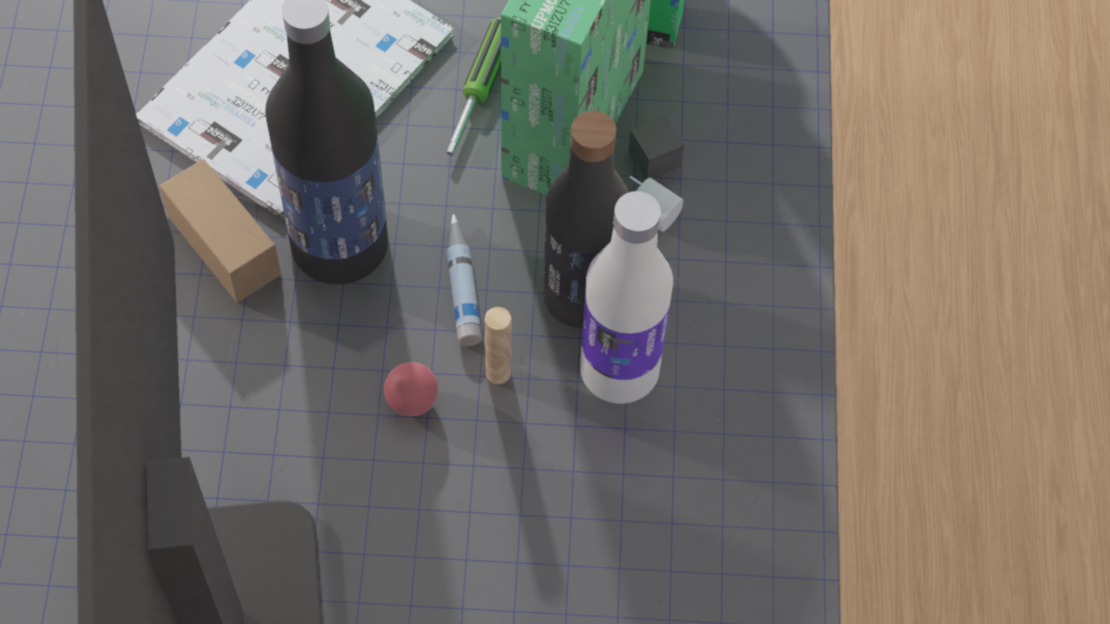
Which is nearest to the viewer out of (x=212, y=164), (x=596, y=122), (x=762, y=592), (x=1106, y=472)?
(x=596, y=122)

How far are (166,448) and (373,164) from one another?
0.28 metres

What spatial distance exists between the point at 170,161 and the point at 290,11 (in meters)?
0.34

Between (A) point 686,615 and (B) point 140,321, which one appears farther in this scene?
(A) point 686,615

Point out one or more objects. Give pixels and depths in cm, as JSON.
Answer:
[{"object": "bottle", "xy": [627, 305], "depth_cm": 136.6}]

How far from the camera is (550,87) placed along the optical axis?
1.44m

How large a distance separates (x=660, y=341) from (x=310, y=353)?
27.1cm

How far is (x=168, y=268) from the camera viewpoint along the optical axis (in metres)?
1.38

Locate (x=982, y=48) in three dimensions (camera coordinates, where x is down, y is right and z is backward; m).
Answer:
(-0.336, 0.545, -2.543)

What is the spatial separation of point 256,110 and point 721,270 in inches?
15.47

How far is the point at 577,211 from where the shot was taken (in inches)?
54.66

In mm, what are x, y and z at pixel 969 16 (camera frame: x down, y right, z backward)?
(-379, 533, -2566)

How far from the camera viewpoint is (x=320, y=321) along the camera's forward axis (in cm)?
152.2

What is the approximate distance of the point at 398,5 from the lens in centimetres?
165.0

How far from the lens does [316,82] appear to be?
4.381ft

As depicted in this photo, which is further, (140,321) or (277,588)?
(277,588)

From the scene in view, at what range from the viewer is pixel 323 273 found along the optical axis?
1524 millimetres

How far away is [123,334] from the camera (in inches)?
44.43
